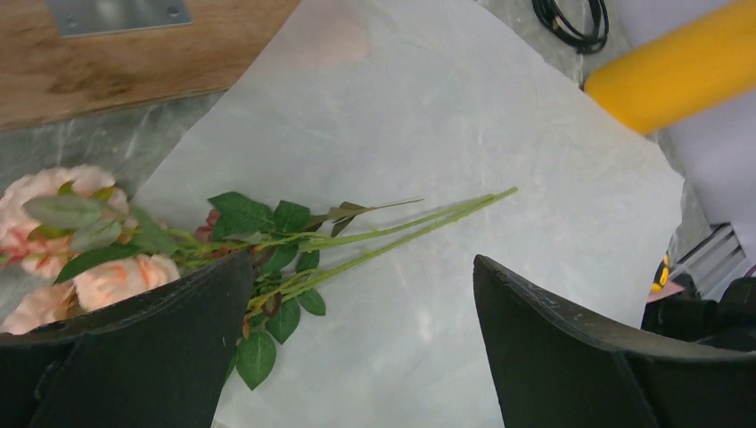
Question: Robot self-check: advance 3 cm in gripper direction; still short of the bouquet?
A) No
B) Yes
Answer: B

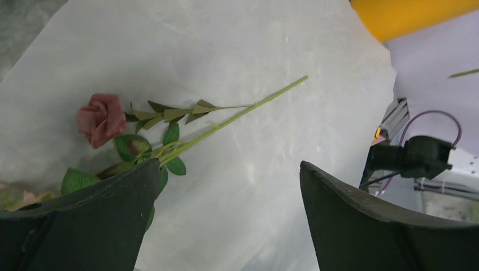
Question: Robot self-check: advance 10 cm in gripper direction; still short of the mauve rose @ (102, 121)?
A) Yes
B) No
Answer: B

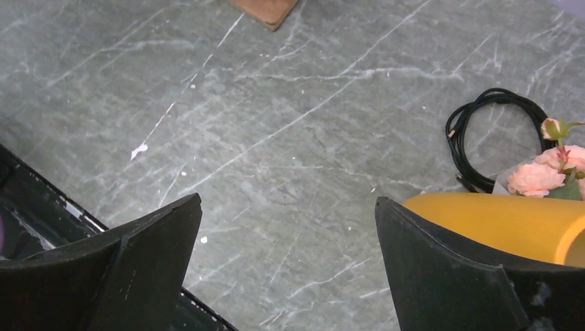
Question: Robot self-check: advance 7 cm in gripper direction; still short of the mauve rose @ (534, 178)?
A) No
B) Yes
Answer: B

